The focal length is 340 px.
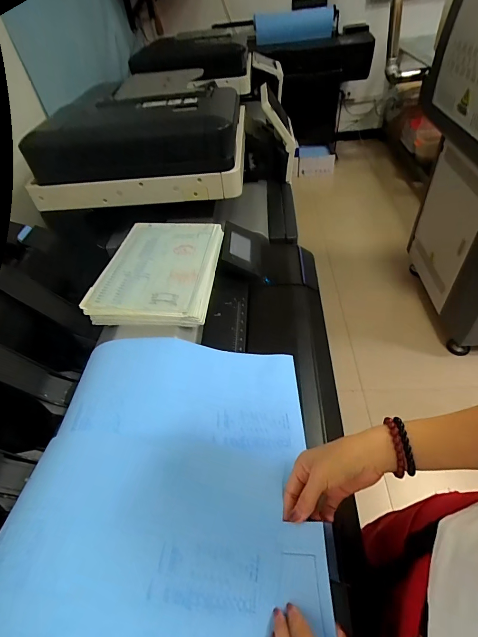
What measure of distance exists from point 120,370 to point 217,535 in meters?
0.287

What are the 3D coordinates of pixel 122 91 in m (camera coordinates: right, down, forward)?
(-0.407, -0.795, 1.202)

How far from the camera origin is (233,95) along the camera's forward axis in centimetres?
119.3

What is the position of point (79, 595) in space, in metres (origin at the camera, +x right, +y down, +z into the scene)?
(-0.167, 0.290, 0.359)

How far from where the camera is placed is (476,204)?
1358mm

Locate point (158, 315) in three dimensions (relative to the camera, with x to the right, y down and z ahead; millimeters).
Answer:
(-146, -5, 620)

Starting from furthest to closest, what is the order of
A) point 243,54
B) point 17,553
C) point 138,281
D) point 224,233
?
point 243,54, point 224,233, point 138,281, point 17,553

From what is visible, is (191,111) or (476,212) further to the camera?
(476,212)

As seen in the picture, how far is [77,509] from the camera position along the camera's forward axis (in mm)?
410

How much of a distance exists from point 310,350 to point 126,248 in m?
0.463

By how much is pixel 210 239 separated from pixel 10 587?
2.136ft

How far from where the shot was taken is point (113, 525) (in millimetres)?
400

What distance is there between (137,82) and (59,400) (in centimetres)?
115.1

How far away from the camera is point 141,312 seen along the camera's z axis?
2.050 feet

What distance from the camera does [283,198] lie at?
1288 millimetres

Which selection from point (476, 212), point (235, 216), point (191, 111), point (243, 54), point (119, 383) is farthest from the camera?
point (243, 54)

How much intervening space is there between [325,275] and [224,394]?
1674 mm

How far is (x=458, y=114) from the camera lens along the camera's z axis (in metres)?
1.247

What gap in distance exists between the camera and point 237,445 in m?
0.520

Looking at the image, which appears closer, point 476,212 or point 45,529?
point 45,529

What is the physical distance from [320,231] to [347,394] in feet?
3.288

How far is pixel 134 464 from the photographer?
1.459 ft

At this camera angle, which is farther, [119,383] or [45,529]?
[119,383]
